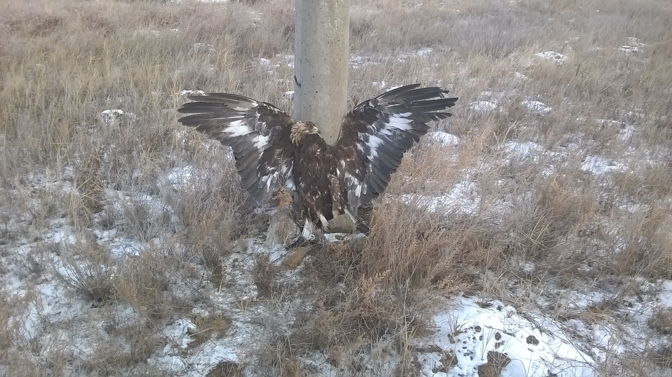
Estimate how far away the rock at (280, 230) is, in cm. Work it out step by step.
Edge pixels: (284, 209), (284, 246)
True size ≈ 30.6 cm
Size in the image = 246 - 209 = 37 px
Focal length ≈ 400 px
Distance from the camera = focal length · true size / size in the image = 400 · 30.6 / 37 = 330.8 cm
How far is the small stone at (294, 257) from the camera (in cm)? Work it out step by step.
Edge pixels: (285, 266), (309, 246)
True size ≈ 23.7 cm
Size in the image = √((309 - 285)² + (266 - 246)²) = 31 px
Distance from the camera = focal length · true size / size in the image = 400 · 23.7 / 31 = 305.8 cm
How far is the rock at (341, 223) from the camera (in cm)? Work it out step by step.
Edge pixels: (328, 225), (355, 225)
True size ≈ 23.6 cm
Size in the image = 355 - 328 = 27 px
Distance from the camera = focal length · true size / size in the image = 400 · 23.6 / 27 = 349.6 cm
